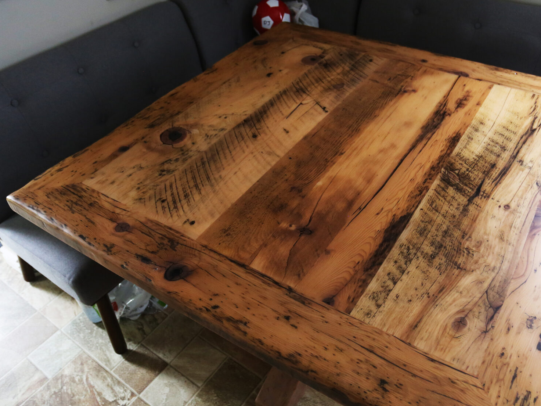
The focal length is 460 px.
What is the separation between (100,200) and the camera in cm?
112

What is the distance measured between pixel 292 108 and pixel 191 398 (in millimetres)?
1008

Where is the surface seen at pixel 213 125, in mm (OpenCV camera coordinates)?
(-156, -220, 1310)

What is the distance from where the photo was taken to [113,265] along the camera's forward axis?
100 cm

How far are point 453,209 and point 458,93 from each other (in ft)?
1.74

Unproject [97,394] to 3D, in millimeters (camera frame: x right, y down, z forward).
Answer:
(-575, 643, 1603)

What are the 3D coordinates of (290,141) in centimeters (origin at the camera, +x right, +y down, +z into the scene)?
(6, -17, 123)

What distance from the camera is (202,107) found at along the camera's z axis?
139 cm

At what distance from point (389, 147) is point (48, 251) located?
3.59 ft

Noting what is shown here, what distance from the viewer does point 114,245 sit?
100cm

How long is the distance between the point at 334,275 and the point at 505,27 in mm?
1459

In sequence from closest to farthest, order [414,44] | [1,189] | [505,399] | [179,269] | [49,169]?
[505,399], [179,269], [49,169], [1,189], [414,44]

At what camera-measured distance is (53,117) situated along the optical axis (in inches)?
65.4

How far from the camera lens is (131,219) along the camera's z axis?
1.06 metres

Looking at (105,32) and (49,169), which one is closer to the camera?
(49,169)

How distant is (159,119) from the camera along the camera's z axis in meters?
1.35

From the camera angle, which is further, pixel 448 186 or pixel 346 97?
pixel 346 97

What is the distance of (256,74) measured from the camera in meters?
1.53

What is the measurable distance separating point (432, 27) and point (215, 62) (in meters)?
0.99

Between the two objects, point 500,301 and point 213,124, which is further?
point 213,124

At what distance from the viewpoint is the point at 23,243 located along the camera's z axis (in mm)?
1555

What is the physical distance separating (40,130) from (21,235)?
0.36m

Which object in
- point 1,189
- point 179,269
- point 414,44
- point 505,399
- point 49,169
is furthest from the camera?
point 414,44
